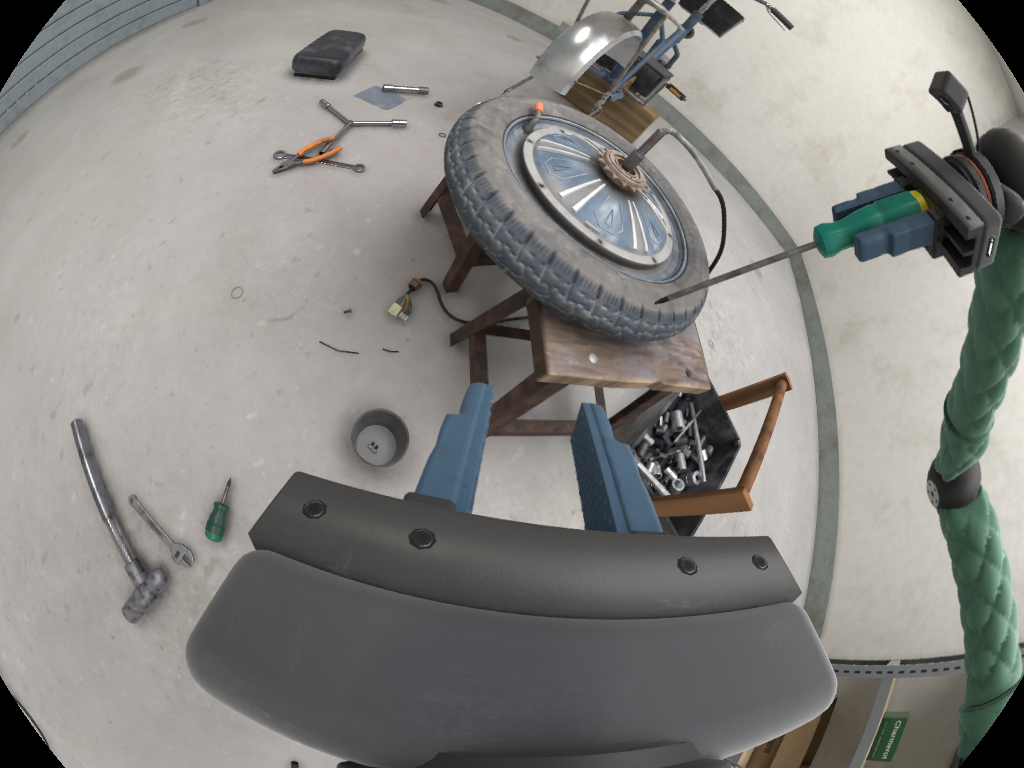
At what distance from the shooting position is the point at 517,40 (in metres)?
1.317

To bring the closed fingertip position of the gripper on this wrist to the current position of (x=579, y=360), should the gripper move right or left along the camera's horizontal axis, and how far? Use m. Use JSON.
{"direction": "right", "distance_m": 0.056}

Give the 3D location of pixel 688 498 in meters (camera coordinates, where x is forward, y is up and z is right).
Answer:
(0.493, -0.180, 0.278)

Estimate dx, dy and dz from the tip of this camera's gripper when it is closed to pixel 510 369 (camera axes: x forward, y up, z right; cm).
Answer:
(50.3, 3.9, -1.2)

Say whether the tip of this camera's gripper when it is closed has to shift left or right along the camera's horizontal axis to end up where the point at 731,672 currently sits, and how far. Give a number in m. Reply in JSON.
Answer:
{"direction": "right", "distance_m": 0.025}

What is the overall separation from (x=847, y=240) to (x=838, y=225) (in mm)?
13

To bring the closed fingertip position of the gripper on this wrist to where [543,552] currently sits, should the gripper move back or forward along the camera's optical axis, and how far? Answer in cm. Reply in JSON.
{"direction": "back", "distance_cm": 9.4}

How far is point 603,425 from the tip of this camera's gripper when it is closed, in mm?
33

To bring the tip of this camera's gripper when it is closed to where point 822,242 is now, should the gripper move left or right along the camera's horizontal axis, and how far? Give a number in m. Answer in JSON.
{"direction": "right", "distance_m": 0.211}

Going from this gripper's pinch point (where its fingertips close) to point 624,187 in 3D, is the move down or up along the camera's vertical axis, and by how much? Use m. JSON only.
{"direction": "up", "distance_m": 0.231}

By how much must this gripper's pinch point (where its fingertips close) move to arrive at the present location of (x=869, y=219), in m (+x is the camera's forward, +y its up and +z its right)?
(-0.014, 0.128, 0.241)

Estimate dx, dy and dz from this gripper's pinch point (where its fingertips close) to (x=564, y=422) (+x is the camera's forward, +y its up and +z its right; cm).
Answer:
(41.7, -5.0, 7.6)

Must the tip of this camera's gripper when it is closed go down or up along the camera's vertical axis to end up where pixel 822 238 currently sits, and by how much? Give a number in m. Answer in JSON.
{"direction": "up", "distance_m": 0.115}

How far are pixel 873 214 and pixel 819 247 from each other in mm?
55

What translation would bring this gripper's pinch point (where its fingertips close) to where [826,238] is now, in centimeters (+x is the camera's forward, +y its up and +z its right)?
(1.3, 11.5, 21.2)

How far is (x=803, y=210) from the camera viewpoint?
5.833 feet

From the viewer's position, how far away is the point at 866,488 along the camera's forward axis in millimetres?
985

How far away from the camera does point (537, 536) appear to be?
0.061 m

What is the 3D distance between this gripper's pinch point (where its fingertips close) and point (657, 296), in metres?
0.241
